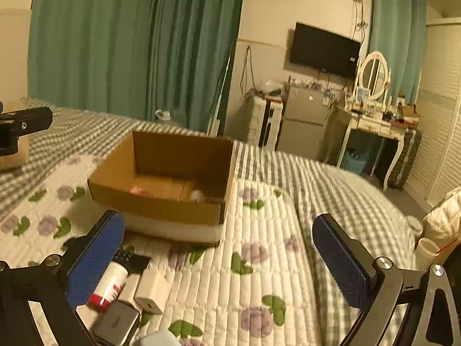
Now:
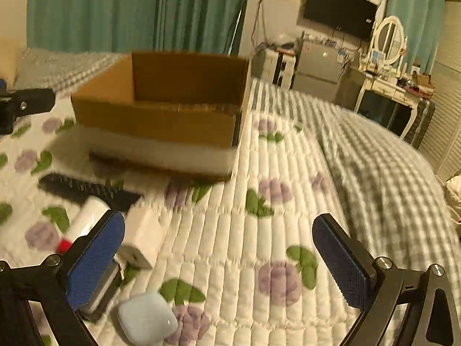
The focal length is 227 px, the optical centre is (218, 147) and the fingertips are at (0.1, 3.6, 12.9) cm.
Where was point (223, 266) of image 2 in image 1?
[215, 310]
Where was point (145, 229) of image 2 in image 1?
[156, 286]
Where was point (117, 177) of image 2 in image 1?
[128, 243]
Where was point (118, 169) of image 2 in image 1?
[128, 236]
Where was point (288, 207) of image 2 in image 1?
[264, 266]
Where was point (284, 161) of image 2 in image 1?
[263, 227]
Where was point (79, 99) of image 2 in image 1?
[94, 184]
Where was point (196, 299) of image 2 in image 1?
[196, 334]
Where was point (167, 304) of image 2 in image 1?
[175, 338]
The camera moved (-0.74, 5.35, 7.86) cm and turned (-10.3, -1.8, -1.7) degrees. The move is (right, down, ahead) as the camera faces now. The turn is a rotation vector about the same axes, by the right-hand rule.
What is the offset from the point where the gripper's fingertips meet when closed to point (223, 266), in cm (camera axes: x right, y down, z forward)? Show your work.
In image 1: (215, 310)
Lens distortion: too large to triangulate
Depth ≈ 19.9 cm
Right of the camera ≈ 0.4 cm
Down from the camera ≈ 11.6 cm
Offset = (right, down, depth) − fingertips = (0.4, 11.6, 19.9) − (0.1, 3.6, 12.9) = (0.3, 8.0, 7.0) cm
Between the fingers? no
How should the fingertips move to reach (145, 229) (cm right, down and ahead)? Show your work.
In image 1: (156, 286)
Lens distortion: too large to triangulate
Depth ≈ 19.8 cm
Right of the camera ≈ -7.0 cm
Down from the camera ≈ 7.9 cm
Offset = (right, down, depth) − fingertips = (-7.0, 7.9, 19.8) − (0.1, 3.6, 12.9) = (-7.1, 4.3, 6.9) cm
Between the fingers? no
